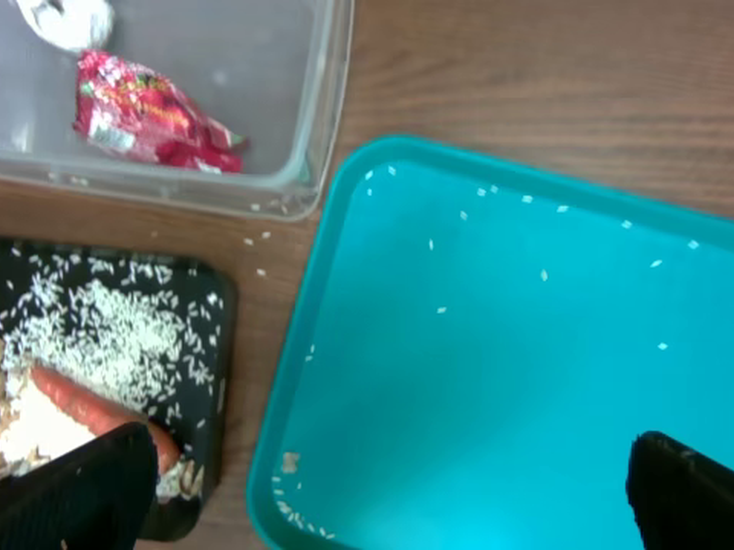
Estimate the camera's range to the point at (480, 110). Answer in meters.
About 0.35 meters.
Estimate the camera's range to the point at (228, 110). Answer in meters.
About 0.37 meters.
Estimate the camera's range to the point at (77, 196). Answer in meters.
About 0.38 meters.
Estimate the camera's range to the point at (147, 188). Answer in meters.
About 0.37 meters.
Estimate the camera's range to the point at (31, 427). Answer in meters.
About 0.36 meters.
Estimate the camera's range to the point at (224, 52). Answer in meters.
About 0.37 meters.
